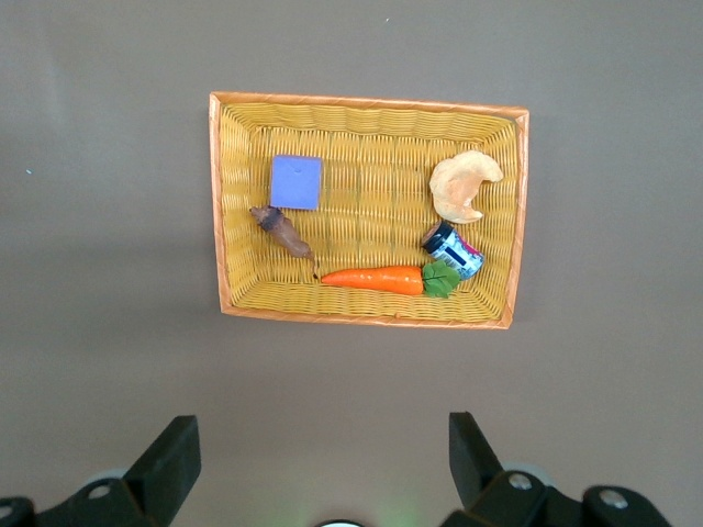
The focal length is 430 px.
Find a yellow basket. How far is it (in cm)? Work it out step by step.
Pixel: (379, 147)
Edges: (213, 204), (524, 219)
Size in the image = sqrt((524 - 213)^2 + (219 - 204)^2) = 311 px
Real size: about 39.2 cm
Depth = focal length * real size / size in the image = 430 * 39.2 / 311 = 54.2 cm
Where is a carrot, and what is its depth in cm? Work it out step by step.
Pixel: (397, 279)
Edges: (322, 280), (422, 280)
Size in the image = 422 - 322 = 100 px
Real size: about 14.0 cm
Depth = focal length * real size / size in the image = 430 * 14.0 / 100 = 60.2 cm
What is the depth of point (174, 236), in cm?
61.3
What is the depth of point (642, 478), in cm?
67.8
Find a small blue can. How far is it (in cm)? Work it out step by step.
Pixel: (443, 242)
Edges: (430, 231), (476, 272)
Size in the image = sqrt((476 - 430)^2 + (272 - 231)^2) = 62 px
Real size: about 8.2 cm
Depth = focal length * real size / size in the image = 430 * 8.2 / 62 = 56.9 cm
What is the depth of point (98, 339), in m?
0.643
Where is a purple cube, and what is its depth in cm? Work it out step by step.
Pixel: (297, 175)
Edges: (293, 208), (298, 156)
Size in the image = sqrt((298 - 293)^2 + (208 - 156)^2) = 52 px
Real size: about 6.5 cm
Depth = focal length * real size / size in the image = 430 * 6.5 / 52 = 53.8 cm
